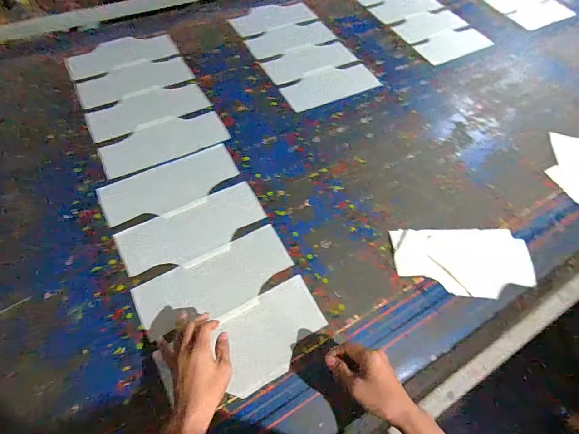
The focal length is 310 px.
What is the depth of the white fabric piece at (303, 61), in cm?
94.3
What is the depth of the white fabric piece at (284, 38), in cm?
98.9
